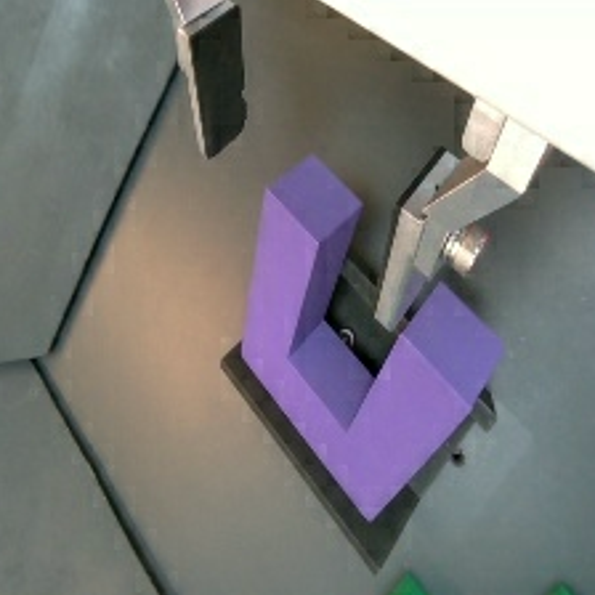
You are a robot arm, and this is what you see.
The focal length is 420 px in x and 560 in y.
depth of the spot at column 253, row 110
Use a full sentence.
Along the camera's viewing axis, the spot at column 253, row 110 is 11.0 inches out.
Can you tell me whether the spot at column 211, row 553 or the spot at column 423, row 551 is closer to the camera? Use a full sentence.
Between the spot at column 423, row 551 and the spot at column 211, row 553, the nearer to the camera turns out to be the spot at column 423, row 551.
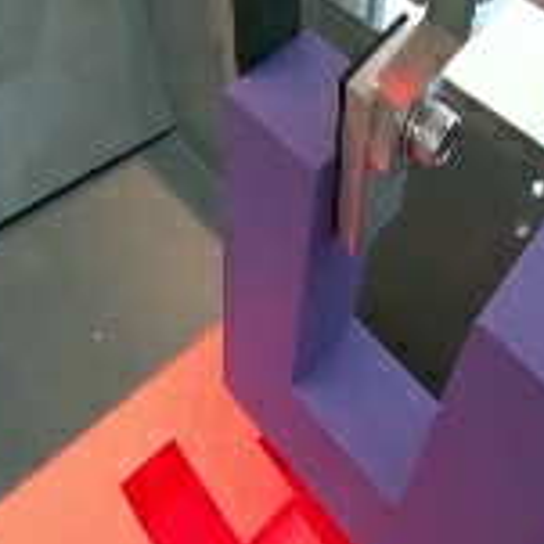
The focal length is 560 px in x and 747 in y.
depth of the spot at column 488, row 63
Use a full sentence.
Along the camera's viewing axis, the spot at column 488, row 63 is 14.8 inches out.
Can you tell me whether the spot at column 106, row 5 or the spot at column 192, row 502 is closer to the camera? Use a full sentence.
Between the spot at column 192, row 502 and the spot at column 106, row 5, the nearer to the camera turns out to be the spot at column 192, row 502.
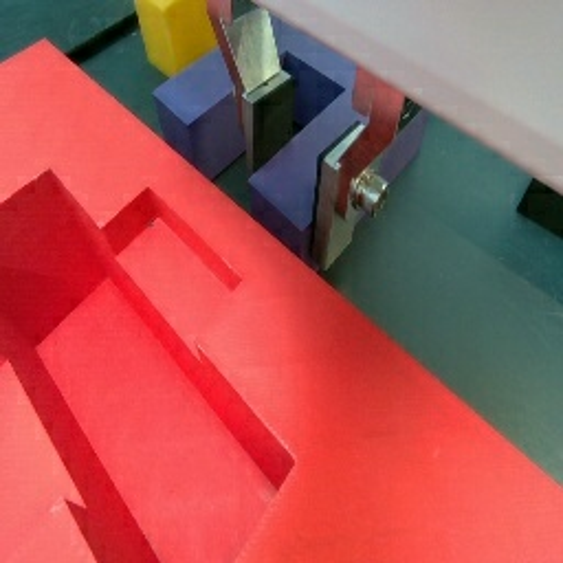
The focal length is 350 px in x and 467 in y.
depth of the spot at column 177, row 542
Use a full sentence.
Along the camera's viewing axis, the spot at column 177, row 542 is 4.0 inches out.
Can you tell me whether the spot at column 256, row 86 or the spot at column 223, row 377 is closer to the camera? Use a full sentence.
Between the spot at column 223, row 377 and the spot at column 256, row 86, the nearer to the camera turns out to be the spot at column 223, row 377.
